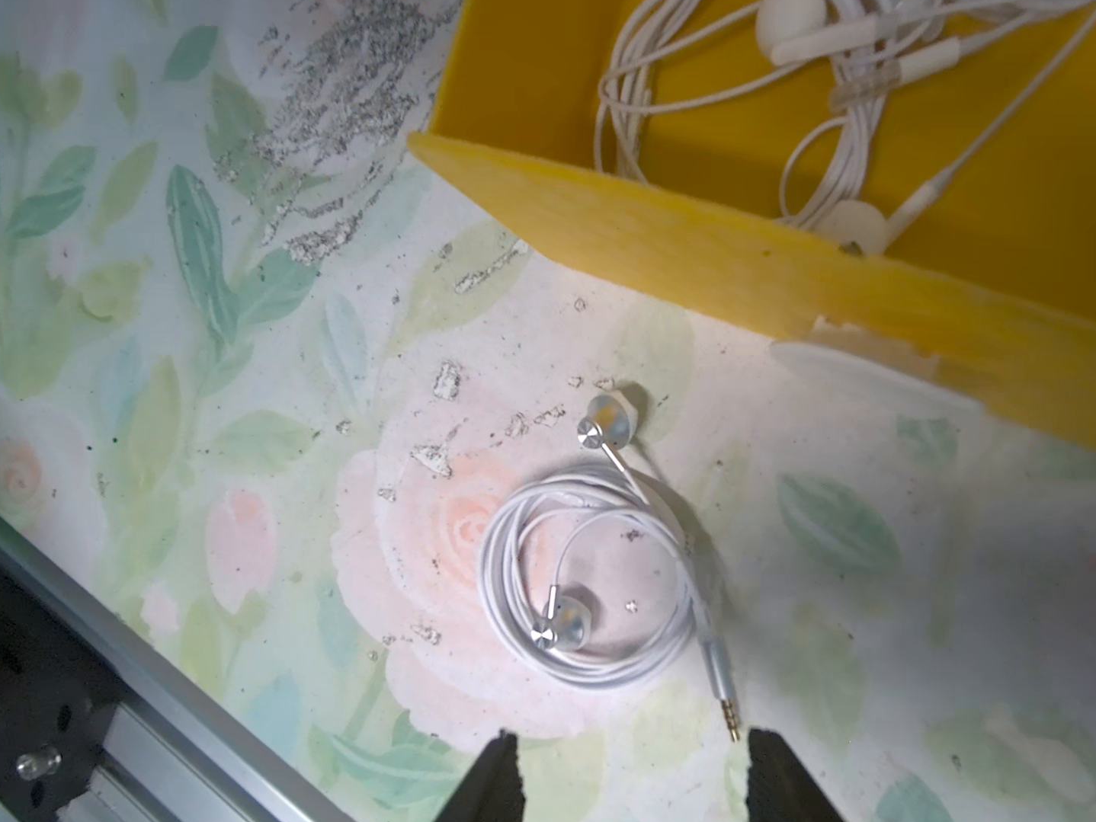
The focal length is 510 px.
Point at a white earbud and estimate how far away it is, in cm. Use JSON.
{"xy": [799, 22], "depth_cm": 12.0}
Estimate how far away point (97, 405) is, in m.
0.204
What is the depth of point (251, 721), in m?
0.191
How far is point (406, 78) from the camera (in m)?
0.168
